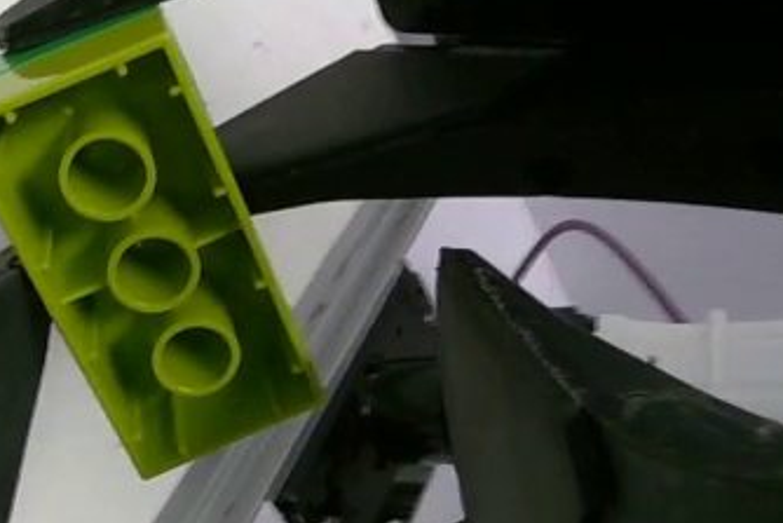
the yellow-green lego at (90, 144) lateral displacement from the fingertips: left by 2.2 cm
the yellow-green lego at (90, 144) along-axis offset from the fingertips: 0.7 cm
